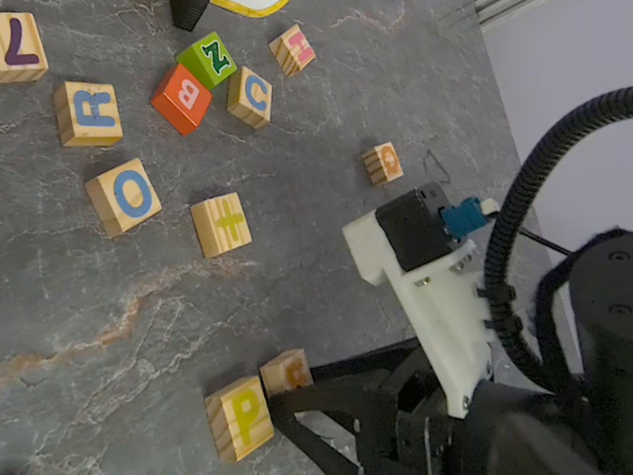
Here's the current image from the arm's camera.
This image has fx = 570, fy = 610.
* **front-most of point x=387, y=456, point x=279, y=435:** point x=387, y=456
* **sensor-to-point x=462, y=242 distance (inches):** 10.8
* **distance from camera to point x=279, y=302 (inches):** 15.3
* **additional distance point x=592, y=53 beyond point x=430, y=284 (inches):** 22.0
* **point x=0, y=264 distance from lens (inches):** 9.7
